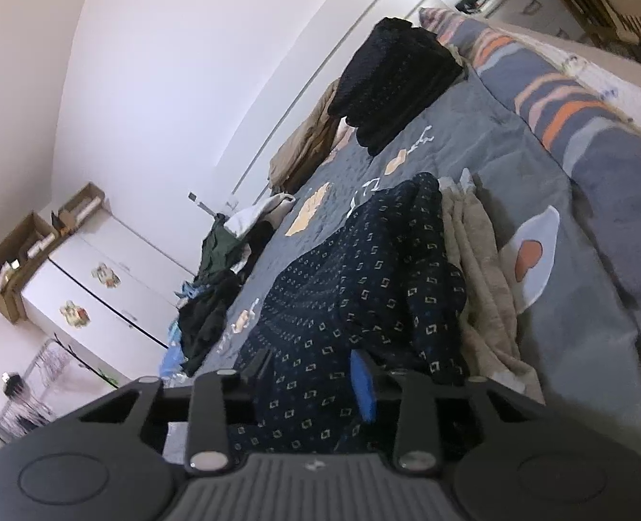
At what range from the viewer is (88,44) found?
172.3 centimetres

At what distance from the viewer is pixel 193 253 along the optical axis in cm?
288.9

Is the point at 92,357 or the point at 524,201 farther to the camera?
the point at 92,357

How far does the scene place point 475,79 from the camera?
0.437 m

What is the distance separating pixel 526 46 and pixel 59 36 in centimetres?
265.3

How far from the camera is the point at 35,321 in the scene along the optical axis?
2227mm

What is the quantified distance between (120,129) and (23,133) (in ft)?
2.750

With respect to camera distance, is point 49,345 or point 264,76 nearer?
point 264,76

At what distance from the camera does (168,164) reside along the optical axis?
7.642ft

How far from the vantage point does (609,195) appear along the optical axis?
0.133m

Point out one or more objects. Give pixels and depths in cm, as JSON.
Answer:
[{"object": "beige towel-like cloth", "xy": [475, 277], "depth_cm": 17.8}]

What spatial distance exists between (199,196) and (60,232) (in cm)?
129.1

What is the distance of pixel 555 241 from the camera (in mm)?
152

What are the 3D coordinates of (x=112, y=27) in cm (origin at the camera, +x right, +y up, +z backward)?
(-133.6, 152.9, -164.0)

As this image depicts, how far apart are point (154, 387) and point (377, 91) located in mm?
661

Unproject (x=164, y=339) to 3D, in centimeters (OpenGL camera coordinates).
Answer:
(-124.6, -62.1, -259.6)

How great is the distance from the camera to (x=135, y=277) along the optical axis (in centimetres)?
271.7

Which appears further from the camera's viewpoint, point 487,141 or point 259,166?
point 259,166
